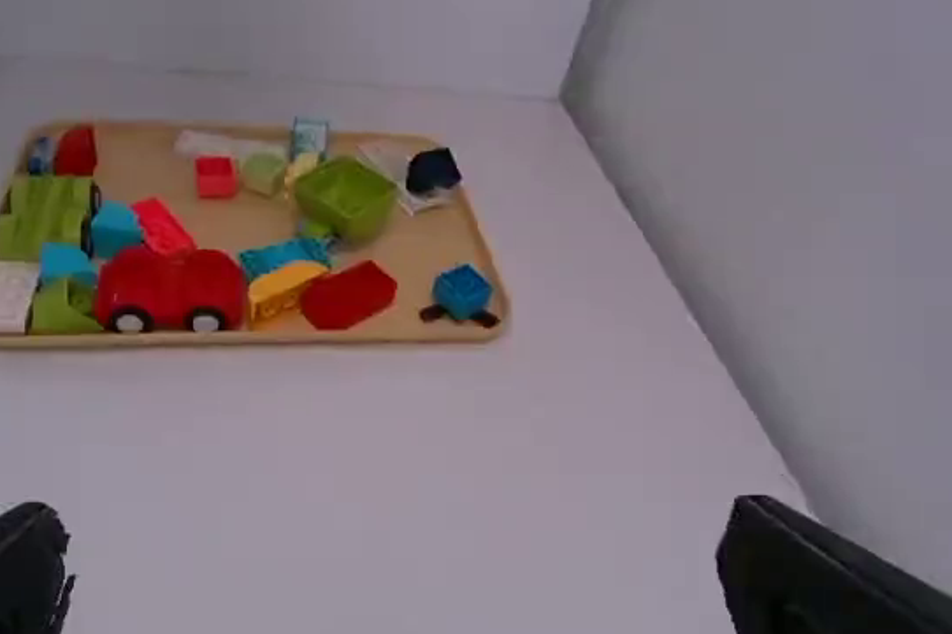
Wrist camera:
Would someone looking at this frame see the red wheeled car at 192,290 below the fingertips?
No.
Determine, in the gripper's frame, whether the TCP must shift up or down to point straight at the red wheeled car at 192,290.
The gripper should go down.
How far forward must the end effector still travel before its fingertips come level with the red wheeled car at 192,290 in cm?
Around 33.7 centimeters forward.
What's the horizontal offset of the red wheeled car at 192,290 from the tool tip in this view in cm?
My estimate is 13.4 centimeters to the left.
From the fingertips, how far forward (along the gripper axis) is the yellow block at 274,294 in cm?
34.5 centimeters more.
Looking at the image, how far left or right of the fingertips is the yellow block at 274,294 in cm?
From here, 8.1 centimeters to the left.
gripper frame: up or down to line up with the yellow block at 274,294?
It's down in the gripper's frame.
